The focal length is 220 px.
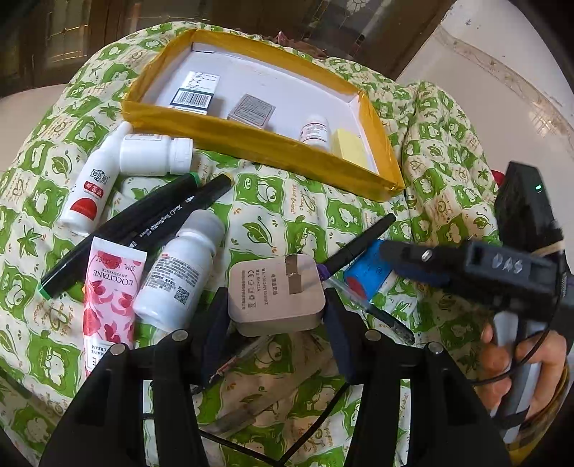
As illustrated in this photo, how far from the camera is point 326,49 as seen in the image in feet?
2.584

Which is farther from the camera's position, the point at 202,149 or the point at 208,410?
the point at 202,149

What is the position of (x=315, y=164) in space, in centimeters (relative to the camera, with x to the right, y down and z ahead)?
(3.8, -6.8, 20.2)

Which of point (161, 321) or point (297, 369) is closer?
point (161, 321)

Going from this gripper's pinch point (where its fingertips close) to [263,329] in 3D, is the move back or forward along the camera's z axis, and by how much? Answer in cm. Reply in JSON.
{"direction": "back", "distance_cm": 2.5}

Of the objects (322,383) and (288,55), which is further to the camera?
(288,55)

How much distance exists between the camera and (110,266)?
0.101 meters

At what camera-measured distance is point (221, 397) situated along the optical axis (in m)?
0.106

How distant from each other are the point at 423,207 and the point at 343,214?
0.132 m

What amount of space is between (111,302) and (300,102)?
1.048 ft

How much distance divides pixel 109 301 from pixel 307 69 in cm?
39.7

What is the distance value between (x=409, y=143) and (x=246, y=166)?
26.0 cm

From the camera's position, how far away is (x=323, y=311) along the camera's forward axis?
0.103 m

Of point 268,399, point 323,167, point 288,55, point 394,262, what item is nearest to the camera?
point 268,399

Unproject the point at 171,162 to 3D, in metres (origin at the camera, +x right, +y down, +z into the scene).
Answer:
(-0.078, -0.054, 0.144)

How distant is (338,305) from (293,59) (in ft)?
1.193

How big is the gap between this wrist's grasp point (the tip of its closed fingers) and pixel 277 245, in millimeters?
53

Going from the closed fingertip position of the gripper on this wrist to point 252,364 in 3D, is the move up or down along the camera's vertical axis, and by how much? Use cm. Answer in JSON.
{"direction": "down", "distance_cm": 4.8}

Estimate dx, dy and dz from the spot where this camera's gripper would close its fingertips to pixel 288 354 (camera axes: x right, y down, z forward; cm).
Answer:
(0.9, 4.5, 0.4)

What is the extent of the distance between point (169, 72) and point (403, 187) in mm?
320

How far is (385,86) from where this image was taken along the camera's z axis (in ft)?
1.193

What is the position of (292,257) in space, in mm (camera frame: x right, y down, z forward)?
(9, 12, 123)

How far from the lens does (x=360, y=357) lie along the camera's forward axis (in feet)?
0.215

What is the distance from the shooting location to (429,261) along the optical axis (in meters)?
0.114

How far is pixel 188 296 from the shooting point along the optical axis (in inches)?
4.20

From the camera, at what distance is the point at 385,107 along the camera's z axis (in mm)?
324

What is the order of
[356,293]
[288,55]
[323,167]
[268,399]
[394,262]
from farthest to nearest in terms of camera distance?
1. [288,55]
2. [323,167]
3. [356,293]
4. [394,262]
5. [268,399]
